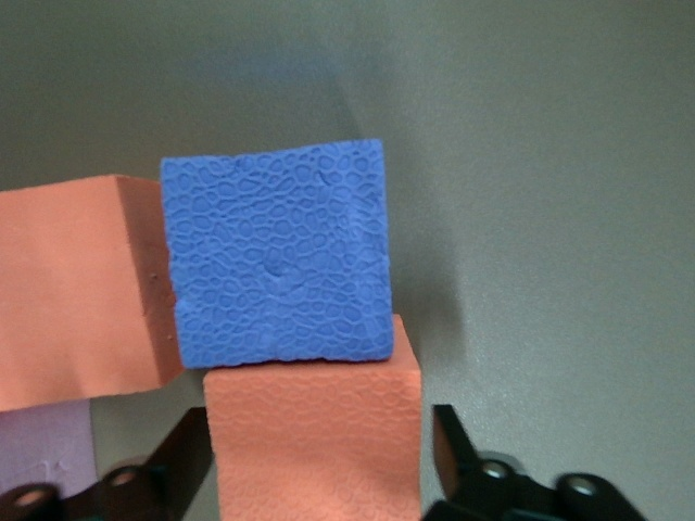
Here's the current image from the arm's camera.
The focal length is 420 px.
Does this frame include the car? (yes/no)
No.
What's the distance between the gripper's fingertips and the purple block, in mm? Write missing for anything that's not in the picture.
104 mm.
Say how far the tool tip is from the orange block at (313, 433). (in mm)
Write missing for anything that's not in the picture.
53 mm.
